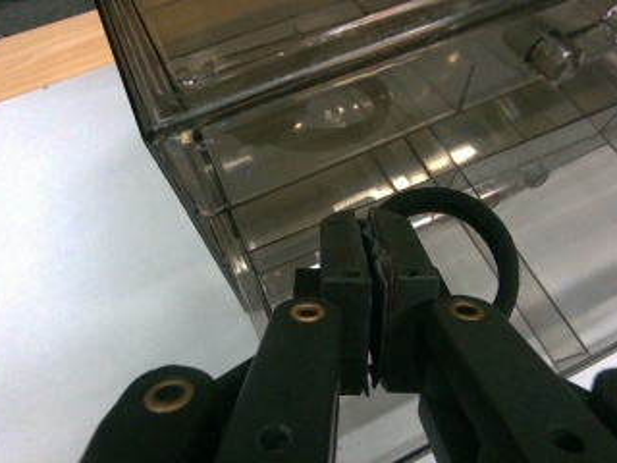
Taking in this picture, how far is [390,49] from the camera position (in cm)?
9.3

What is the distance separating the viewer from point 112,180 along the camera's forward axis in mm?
210

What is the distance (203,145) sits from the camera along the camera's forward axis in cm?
8.9

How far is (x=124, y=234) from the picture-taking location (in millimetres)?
194

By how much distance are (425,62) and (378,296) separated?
59 millimetres

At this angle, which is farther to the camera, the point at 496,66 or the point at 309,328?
the point at 496,66

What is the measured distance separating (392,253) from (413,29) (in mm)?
51

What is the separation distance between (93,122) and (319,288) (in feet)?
0.647

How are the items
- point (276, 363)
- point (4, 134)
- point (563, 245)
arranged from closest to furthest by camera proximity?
point (276, 363) → point (563, 245) → point (4, 134)

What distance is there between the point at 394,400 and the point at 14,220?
0.190 m

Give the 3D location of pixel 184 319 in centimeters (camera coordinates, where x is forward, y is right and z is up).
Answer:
(17.3, -5.1, -3.6)

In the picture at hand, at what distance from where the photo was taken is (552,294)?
0.552 ft

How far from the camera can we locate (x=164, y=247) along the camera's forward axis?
190mm

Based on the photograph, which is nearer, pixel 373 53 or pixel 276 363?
pixel 276 363

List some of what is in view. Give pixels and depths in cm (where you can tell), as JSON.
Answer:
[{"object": "drawer knob", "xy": [554, 53], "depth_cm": 10.9}, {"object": "black ring", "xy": [482, 242]}]

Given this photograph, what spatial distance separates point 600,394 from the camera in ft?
0.185

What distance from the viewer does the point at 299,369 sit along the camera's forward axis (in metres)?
0.060

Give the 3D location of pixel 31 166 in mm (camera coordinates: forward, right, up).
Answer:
(217, -141, 33)
